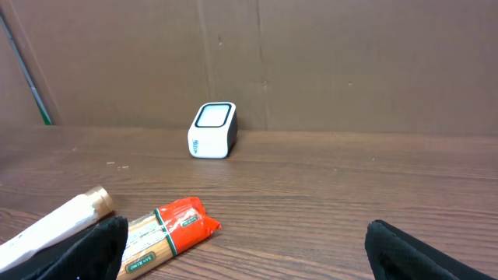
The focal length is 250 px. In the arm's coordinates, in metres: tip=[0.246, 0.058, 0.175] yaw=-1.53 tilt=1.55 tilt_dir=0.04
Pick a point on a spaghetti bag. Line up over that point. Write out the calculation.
Spaghetti bag: at (172, 229)
Where the gripper would land: below the image
Gap right in the image: about -0.109 m
Gap up in the image: about 0.166 m
Image right, in the arm's axes = (cos(yaw), sin(yaw)) = (cos(-1.53), sin(-1.53)) = (0.041, -0.999)
Image up, in the arm's axes = (-sin(yaw), cos(yaw)) = (0.999, 0.041)
Move = gap right * image right + gap up * image up = -0.109 * (0.041, -0.999) + 0.166 * (0.999, 0.041) = (0.161, 0.116) m
Goal = tip + move = (0.246, 0.058) + (0.161, 0.116) = (0.407, 0.174) m
Length of the move = sqrt(0.161^2 + 0.116^2) = 0.198 m
Lined up before moving (within 0.02 m)? 0.198 >= 0.02, so no
